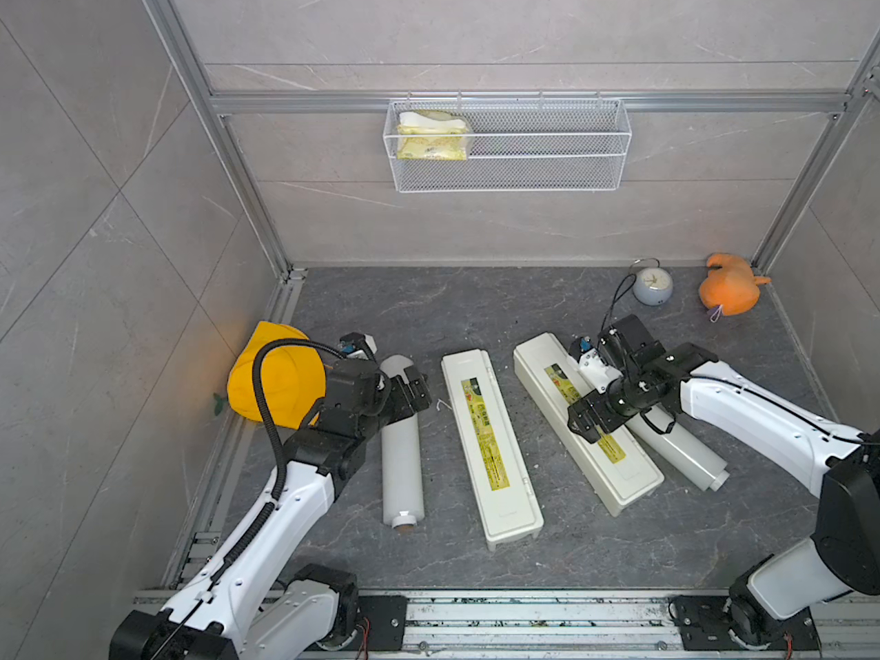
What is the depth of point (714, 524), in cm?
84.8
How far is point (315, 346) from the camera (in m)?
0.71
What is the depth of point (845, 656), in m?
0.72
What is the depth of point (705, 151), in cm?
102.8
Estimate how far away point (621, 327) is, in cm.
69.4
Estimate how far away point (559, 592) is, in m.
0.78
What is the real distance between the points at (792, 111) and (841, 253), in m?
0.30
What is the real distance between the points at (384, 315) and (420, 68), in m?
0.52
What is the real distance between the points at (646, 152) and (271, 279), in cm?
93.2
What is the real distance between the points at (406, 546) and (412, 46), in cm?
84.8
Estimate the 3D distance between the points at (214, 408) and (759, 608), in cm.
96.7
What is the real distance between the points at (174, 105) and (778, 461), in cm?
104.6
